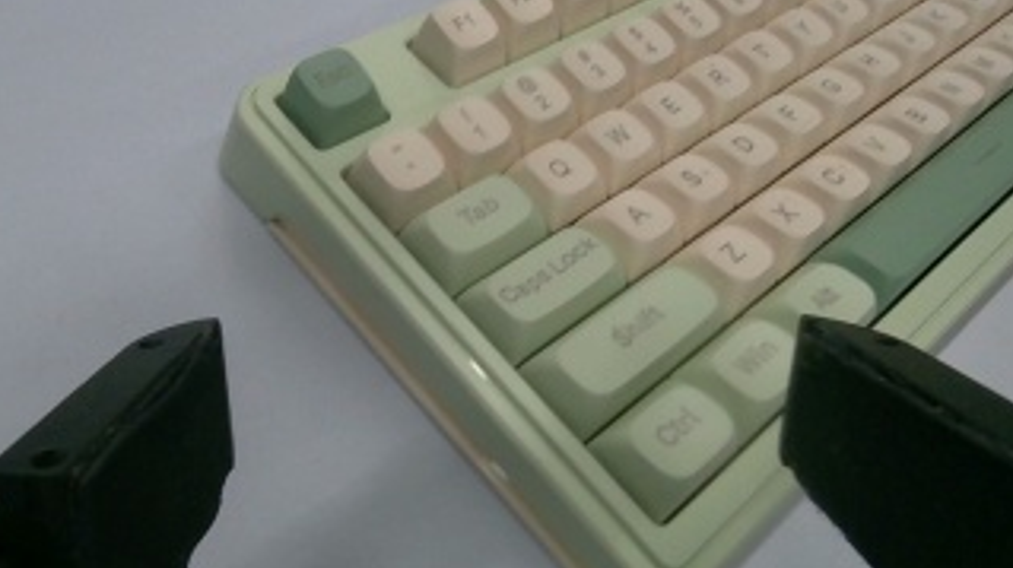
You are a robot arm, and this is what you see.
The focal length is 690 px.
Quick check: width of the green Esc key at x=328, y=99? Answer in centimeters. roughly 2.0 cm
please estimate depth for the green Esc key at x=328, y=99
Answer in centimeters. roughly 14.9 cm
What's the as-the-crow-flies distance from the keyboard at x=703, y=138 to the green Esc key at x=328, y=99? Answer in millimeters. roughly 91 mm
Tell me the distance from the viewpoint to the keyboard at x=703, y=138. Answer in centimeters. roughly 16.8 cm
